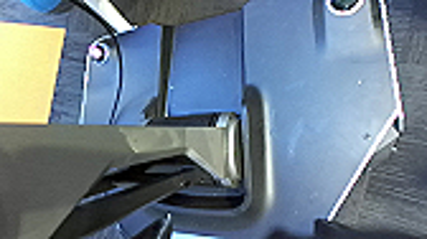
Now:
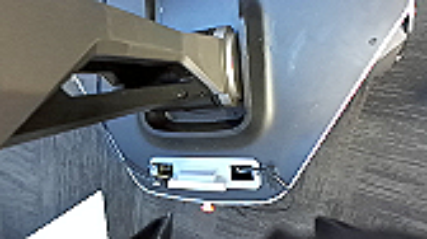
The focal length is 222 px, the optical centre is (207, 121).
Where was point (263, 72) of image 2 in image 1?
[264, 155]
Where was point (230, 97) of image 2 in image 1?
[230, 180]
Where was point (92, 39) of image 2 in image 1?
[109, 160]
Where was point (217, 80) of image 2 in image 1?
[218, 166]
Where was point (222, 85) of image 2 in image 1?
[223, 170]
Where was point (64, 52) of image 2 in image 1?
[84, 180]
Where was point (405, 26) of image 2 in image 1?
[397, 126]
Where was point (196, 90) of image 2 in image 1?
[197, 177]
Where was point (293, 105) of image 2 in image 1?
[293, 190]
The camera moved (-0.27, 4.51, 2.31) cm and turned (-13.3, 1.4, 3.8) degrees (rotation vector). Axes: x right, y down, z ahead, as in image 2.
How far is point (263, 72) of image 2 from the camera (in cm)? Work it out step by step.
In image 1: (264, 155)
Lens distortion: small
With the camera's turn undone = (264, 155) rotated by (13.3, -1.4, -3.8) degrees = (258, 100)
Parallax in y = 100 - 72 = 28 px
Pixels from centre = 100 - 121 = -21 px
Depth = (focal length × move down - pixels from centre × move ahead) / parallax = (222 × 4.51 - (-21) × 2.31) / 28 = (1001.22 - (-48.51)) / 28 = 1049.73 / 28 = 37.5 cm
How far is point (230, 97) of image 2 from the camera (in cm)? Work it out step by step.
In image 1: (230, 180)
Lens distortion: small
With the camera's turn undone = (230, 180) rotated by (13.3, -1.4, -3.8) degrees = (226, 126)
Parallax in y = 126 - 97 = 29 px
Pixels from centre = 126 - 121 = 5 px
Depth = (focal length × move down - pixels from centre × move ahead) / parallax = (222 × 4.51 - 5 × 2.31) / 29 = (1001.22 - 11.55) / 29 = 989.67 / 29 = 34.1 cm
